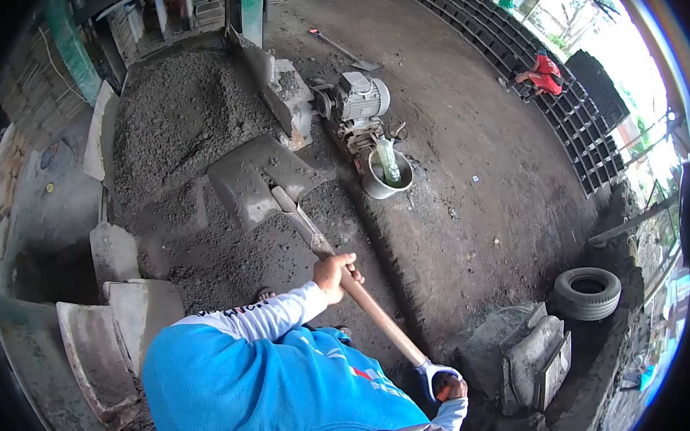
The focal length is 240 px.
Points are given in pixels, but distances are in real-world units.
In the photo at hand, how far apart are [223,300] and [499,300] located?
5.839ft

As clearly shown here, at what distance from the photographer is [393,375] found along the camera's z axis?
123.2cm

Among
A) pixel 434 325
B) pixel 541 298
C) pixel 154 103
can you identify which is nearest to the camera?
pixel 154 103

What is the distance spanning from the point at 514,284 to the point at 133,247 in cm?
250.5

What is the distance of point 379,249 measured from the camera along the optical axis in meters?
1.40

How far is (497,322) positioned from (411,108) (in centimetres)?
177.1

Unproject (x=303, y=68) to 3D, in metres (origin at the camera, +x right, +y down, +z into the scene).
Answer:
(-0.350, -1.267, 1.737)

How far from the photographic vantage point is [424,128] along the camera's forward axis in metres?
1.77

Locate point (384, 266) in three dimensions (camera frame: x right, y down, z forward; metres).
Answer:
(0.238, 0.305, 1.389)

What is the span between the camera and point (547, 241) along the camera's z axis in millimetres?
1622

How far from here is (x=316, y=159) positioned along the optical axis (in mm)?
1467

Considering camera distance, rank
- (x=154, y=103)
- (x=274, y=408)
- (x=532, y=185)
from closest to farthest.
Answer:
(x=274, y=408) → (x=154, y=103) → (x=532, y=185)

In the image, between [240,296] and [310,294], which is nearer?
[310,294]

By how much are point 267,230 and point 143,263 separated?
792 mm

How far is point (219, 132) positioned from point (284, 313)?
0.53 metres

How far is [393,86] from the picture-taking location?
6.244ft

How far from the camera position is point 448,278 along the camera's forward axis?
4.283ft

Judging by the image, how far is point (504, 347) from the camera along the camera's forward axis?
88.3 centimetres

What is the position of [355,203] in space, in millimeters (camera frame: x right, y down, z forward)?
(70, -74, 1525)

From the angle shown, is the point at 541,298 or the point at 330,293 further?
the point at 541,298

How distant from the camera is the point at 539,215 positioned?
1696 millimetres

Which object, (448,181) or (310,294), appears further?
(448,181)

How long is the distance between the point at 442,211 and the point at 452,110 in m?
1.07
